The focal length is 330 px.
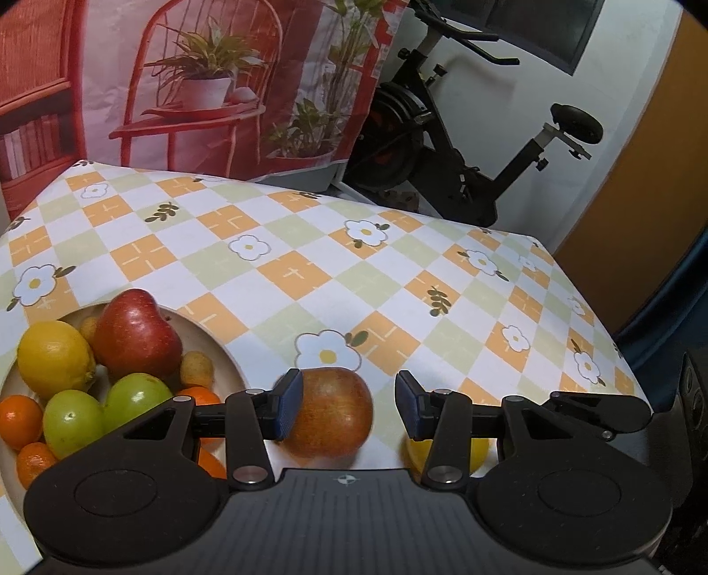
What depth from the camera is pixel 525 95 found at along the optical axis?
1052 millimetres

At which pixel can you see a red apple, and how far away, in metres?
(135, 339), 0.162 metres

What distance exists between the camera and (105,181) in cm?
34.1

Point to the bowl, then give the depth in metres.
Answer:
(221, 350), 0.210 metres

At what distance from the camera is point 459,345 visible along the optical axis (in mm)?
319

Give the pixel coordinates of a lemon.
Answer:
(52,358)

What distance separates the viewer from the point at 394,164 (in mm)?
1299

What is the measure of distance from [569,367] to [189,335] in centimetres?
42.0

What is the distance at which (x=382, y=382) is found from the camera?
0.863ft

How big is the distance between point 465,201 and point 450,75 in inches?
25.41

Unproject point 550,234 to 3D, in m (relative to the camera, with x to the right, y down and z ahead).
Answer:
(0.920, -0.292, 1.277)

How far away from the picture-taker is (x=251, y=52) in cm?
63.5

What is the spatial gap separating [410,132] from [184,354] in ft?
4.089

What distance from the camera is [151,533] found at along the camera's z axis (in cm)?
3.8

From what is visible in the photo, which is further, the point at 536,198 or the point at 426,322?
the point at 536,198

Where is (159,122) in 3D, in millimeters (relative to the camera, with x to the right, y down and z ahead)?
(-434, -407, 590)

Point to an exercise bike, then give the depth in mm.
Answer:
[440,172], 1206 mm

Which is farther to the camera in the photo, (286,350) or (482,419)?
(286,350)

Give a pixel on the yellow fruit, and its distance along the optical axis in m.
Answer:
[479,451], 0.187 m

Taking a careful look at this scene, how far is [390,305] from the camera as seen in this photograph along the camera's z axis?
331 mm

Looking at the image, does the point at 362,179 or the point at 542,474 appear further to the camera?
the point at 362,179

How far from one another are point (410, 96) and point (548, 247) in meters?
0.898
